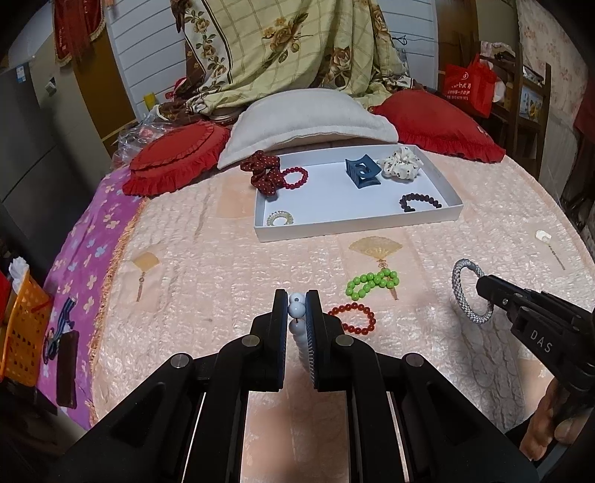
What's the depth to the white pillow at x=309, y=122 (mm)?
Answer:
around 463 mm
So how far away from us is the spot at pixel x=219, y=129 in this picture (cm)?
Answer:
around 54.9 cm
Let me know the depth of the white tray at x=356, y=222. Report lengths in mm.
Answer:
around 318 mm
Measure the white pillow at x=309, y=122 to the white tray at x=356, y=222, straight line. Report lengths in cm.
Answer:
around 28.6 cm
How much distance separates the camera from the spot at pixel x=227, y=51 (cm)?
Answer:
around 74.0 cm
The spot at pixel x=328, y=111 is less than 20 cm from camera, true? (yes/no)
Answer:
no
